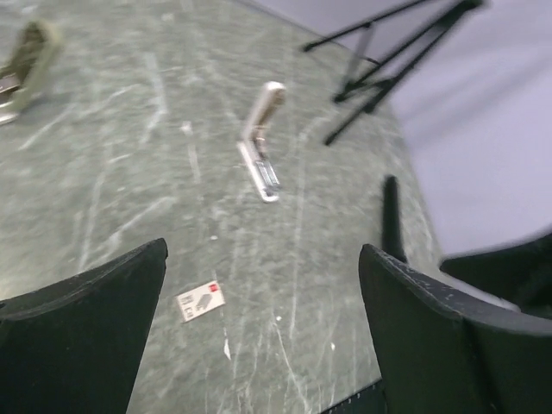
please estimate depth for the point at (356,305) 22 inches
please estimate depth for the point at (41,138) 14 inches
please estimate depth for the point at (447,249) 32 inches
please estimate depth for the point at (492,166) 29 inches
